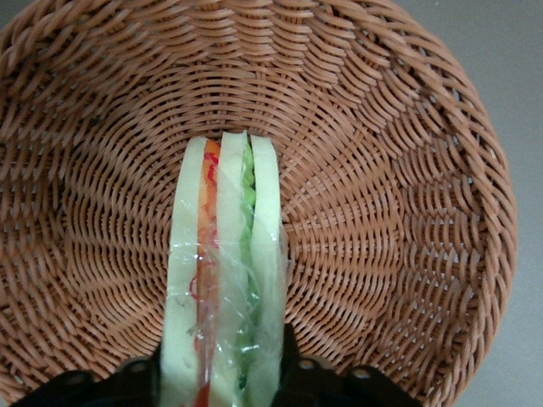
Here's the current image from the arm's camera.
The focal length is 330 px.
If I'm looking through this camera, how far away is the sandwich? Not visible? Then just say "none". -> 13.3 centimeters.
